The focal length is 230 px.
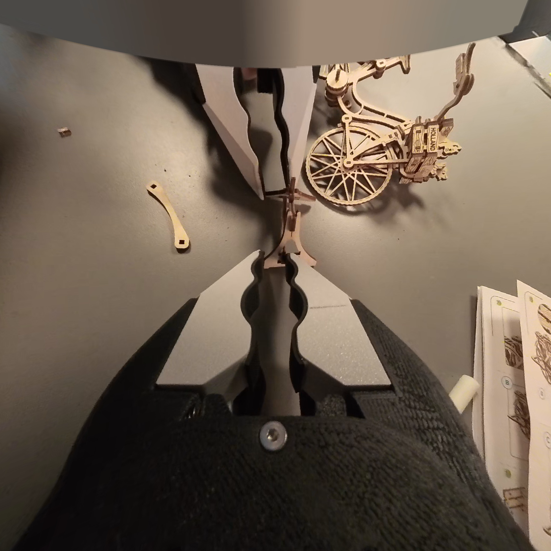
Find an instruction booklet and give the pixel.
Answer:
[521, 387]

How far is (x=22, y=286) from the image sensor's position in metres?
0.132

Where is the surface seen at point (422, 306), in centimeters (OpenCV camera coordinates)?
(10.4, 2.2, 16.4)

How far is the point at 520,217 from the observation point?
0.669ft

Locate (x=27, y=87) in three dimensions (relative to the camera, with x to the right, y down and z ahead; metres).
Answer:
(-0.187, -0.141, 0.174)

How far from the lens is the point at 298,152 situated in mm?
154

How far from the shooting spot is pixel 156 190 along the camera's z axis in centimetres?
16.0

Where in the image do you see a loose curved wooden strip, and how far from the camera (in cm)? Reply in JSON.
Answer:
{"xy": [172, 213], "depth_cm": 15.6}

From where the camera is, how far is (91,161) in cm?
16.3

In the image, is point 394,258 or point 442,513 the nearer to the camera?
point 442,513

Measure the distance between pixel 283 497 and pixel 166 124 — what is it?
0.229 m

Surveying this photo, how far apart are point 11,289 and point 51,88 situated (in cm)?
16.0

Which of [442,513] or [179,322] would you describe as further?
[179,322]

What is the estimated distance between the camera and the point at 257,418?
2.10 inches

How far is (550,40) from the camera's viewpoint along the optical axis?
31.6 cm

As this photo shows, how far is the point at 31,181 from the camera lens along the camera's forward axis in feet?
0.500

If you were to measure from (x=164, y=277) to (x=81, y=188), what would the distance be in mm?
86

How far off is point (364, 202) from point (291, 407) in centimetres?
15.0

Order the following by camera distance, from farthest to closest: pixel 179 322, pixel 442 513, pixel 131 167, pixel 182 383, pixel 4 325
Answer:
1. pixel 131 167
2. pixel 4 325
3. pixel 179 322
4. pixel 182 383
5. pixel 442 513
